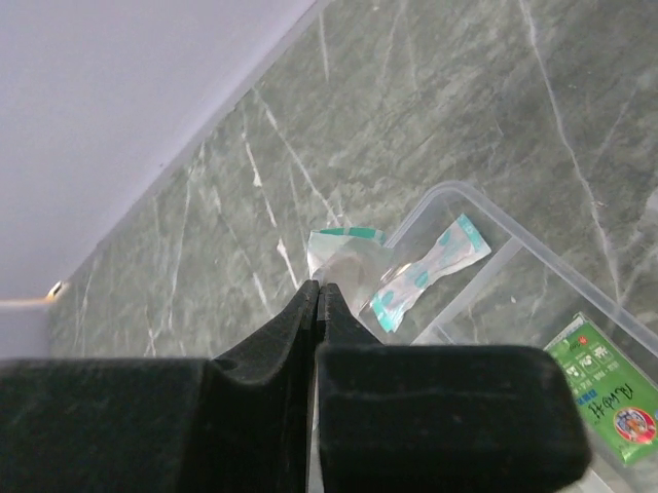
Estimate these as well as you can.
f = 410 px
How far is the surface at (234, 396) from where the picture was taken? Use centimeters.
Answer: 4.4 centimeters
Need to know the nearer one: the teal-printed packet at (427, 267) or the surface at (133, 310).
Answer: The teal-printed packet at (427, 267)
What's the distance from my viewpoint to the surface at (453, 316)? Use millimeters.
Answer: 253 millimeters
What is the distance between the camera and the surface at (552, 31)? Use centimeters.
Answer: 23.5 centimeters
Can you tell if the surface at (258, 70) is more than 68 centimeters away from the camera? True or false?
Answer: False
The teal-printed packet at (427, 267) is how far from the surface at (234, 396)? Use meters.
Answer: 0.229 meters
